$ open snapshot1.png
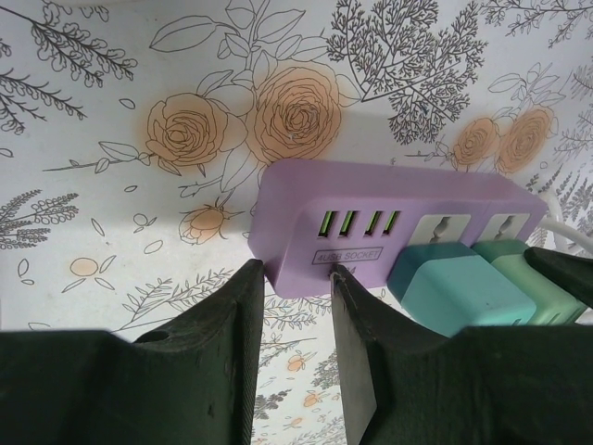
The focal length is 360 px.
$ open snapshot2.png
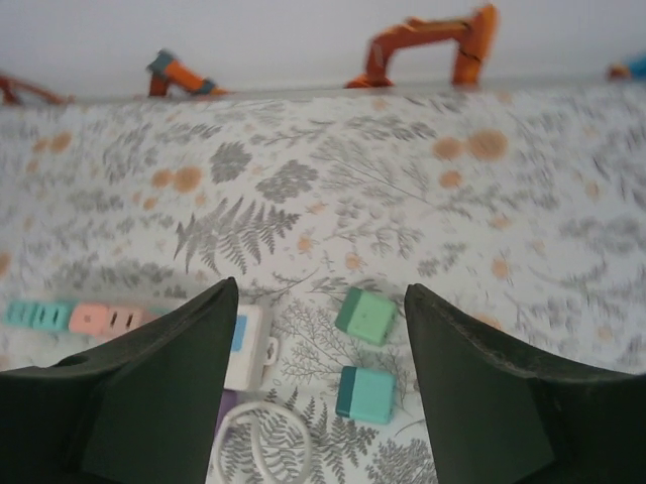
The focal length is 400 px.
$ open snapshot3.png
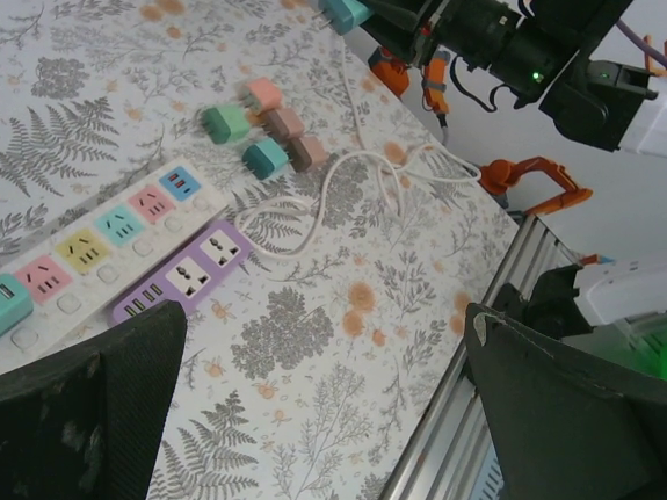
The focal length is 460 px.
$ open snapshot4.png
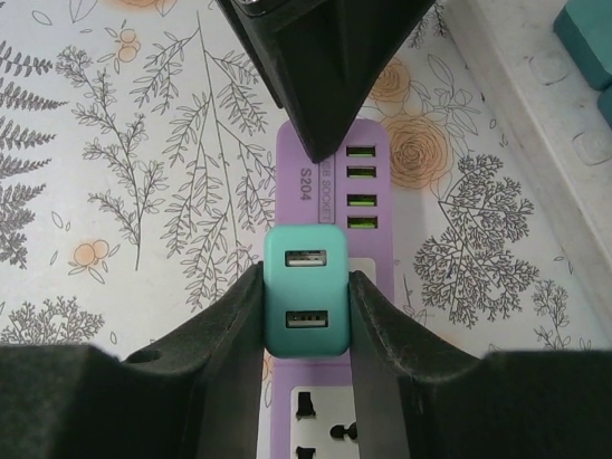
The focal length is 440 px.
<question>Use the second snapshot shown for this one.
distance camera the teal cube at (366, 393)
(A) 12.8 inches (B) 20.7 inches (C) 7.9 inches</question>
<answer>A</answer>
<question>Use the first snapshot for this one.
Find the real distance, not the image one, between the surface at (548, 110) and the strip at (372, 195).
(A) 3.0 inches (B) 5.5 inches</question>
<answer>B</answer>
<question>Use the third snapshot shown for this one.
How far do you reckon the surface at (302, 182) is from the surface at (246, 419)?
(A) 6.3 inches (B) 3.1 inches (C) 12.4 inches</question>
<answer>C</answer>
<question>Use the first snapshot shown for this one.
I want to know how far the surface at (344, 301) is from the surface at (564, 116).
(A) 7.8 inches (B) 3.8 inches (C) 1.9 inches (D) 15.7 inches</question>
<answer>A</answer>
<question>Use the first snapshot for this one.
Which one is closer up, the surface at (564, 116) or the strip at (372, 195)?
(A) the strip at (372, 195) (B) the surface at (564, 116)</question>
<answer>A</answer>
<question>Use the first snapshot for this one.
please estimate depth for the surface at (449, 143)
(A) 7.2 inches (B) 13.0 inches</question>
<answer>A</answer>
